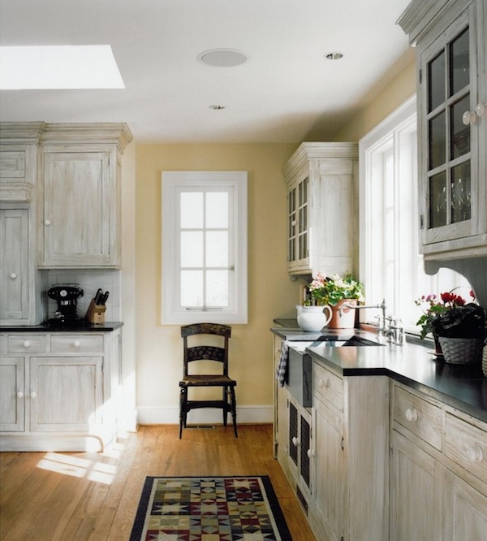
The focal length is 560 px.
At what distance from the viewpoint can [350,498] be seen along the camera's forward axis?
86.6 inches

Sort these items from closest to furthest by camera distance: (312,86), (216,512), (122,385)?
(216,512) → (312,86) → (122,385)

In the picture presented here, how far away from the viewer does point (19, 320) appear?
4.48 meters

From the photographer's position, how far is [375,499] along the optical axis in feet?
7.22

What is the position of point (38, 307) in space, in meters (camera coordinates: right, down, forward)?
(-1.68, 0.30, 4.57)

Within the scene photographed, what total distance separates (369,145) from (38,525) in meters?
3.12

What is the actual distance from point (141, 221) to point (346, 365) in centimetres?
323

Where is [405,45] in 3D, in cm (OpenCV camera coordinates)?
(88, -122, 303)

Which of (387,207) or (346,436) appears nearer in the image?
(346,436)

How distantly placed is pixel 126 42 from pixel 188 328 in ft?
8.51

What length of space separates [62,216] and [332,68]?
2465mm

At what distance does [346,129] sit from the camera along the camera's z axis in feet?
15.0

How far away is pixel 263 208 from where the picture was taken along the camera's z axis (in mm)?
5148

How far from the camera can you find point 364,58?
10.5ft

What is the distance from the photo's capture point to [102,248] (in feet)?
14.9

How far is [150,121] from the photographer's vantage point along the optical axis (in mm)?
4418

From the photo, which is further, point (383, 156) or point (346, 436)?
point (383, 156)

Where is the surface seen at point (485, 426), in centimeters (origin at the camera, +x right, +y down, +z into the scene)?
(62, 40, 143)

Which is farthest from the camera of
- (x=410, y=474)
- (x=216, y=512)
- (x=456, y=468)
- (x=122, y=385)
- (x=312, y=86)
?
(x=122, y=385)

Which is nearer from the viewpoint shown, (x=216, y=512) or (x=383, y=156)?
(x=216, y=512)

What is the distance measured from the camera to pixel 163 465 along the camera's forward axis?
3.93 metres

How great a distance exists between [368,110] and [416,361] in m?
2.27

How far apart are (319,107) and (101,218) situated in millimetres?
1931
